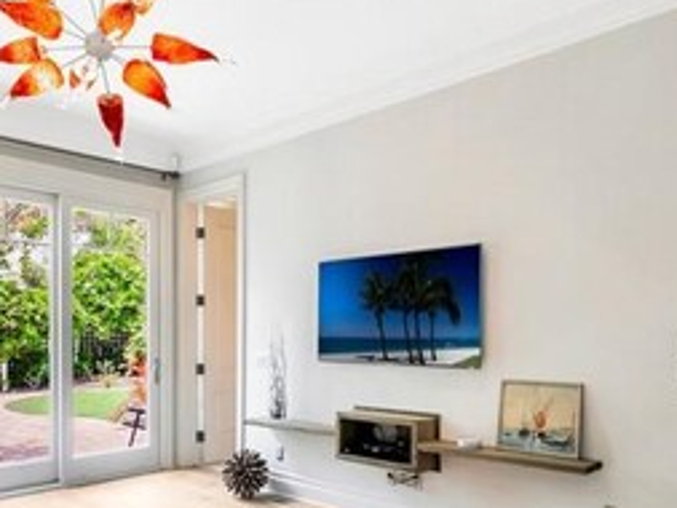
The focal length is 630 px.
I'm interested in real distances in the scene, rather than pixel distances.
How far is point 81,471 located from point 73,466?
86 mm

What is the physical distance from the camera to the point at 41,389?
4.57 m

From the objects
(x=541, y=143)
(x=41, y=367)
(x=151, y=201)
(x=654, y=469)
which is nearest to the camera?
(x=654, y=469)

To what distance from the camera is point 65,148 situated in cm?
486

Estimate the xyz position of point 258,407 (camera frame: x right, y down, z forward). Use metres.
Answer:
(-0.65, 1.23, 4.81)

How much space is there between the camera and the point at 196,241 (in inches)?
225

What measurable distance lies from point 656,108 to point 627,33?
0.40 m

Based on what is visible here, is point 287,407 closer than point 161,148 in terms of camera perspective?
Yes

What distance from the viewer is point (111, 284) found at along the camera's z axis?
513cm

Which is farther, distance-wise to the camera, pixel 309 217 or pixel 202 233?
pixel 202 233

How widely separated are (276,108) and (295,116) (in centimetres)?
14

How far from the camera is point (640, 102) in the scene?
10.5ft

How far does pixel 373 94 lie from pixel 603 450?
2.53 metres

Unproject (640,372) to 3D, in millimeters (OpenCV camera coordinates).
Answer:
(1401, 586, 3030)

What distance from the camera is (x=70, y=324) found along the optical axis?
187 inches

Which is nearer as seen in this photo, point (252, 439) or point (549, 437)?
point (549, 437)

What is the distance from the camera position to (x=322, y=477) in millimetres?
4328

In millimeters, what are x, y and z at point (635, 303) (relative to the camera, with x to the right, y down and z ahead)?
(1380, 264, 3087)

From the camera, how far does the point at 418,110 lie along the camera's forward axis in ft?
13.3

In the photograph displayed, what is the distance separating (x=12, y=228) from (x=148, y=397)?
1749 mm

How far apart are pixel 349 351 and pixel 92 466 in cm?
239

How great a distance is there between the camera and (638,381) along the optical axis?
9.95ft

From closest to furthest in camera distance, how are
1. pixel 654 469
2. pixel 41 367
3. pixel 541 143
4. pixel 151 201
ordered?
pixel 654 469
pixel 541 143
pixel 41 367
pixel 151 201
